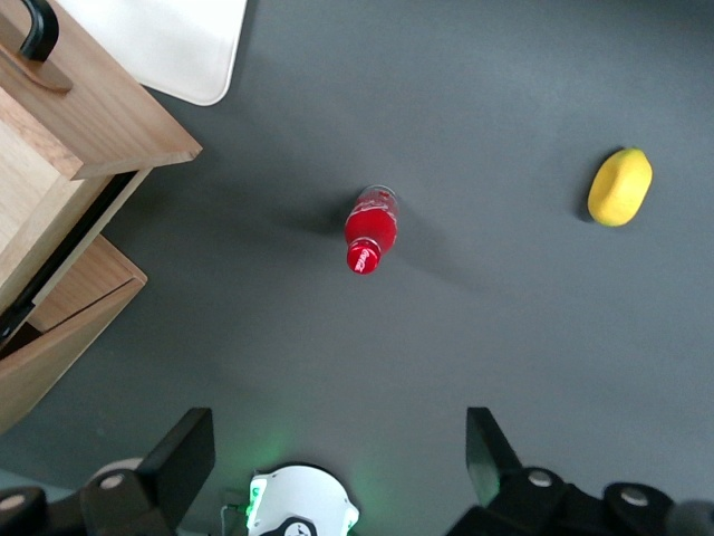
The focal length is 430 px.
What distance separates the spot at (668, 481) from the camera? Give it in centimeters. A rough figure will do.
65 centimeters

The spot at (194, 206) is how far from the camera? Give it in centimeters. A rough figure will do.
56 centimeters

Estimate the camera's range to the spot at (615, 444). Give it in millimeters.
638 millimeters

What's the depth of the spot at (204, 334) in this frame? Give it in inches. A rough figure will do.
25 inches

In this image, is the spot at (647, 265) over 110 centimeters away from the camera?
no

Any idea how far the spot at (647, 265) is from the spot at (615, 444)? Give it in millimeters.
290 millimeters

